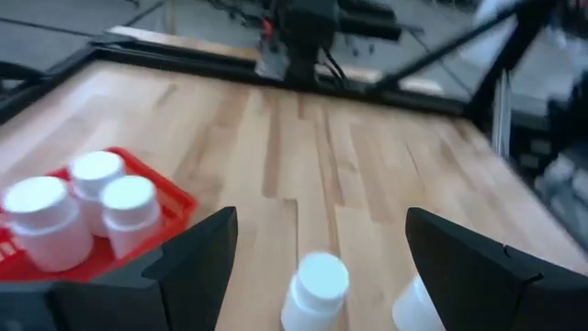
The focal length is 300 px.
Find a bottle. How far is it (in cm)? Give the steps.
Location: (319, 283)
Edges: (289, 286), (343, 302)
Size in the image = √((343 - 289)² + (302 - 286)²) = 56 px
Physical size ≈ 3.8 cm
Depth = focal length × physical size / size in the image = 300 × 3.8 / 56 = 20.4 cm
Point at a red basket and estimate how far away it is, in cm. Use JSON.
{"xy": [19, 270], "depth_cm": 23.2}
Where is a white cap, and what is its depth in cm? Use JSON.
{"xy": [96, 168], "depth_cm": 23.2}
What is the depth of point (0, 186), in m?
0.289
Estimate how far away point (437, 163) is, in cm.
47.0
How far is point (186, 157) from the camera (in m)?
0.370
